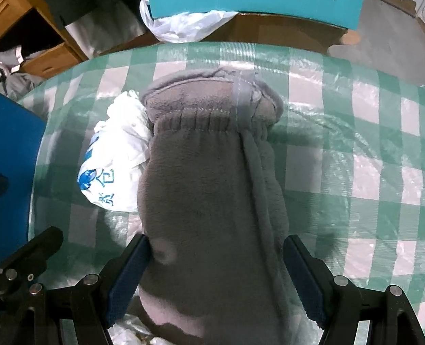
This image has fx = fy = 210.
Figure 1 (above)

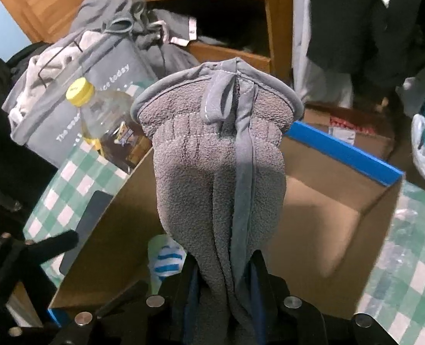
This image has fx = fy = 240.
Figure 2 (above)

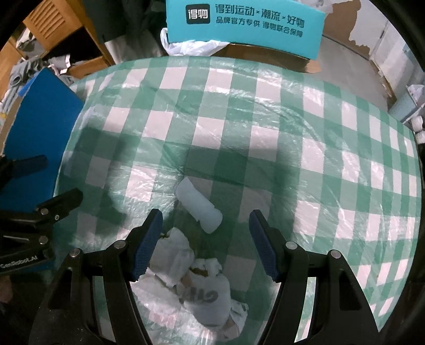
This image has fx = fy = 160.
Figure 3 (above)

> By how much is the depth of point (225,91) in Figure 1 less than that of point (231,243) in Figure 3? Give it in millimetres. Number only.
36
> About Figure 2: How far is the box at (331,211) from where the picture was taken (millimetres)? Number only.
263
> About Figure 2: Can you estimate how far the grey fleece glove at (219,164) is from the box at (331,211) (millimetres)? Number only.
218
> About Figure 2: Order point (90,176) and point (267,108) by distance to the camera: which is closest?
point (267,108)
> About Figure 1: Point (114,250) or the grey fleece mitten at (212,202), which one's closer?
grey fleece mitten at (212,202)
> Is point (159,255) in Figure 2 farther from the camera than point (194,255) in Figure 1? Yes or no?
yes
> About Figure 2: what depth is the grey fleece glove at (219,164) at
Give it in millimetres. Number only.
104
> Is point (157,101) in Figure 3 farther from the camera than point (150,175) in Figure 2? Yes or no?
no
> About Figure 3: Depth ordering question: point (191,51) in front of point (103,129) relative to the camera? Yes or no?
no
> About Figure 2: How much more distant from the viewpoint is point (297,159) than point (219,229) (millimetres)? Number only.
154
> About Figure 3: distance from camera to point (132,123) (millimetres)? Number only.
177
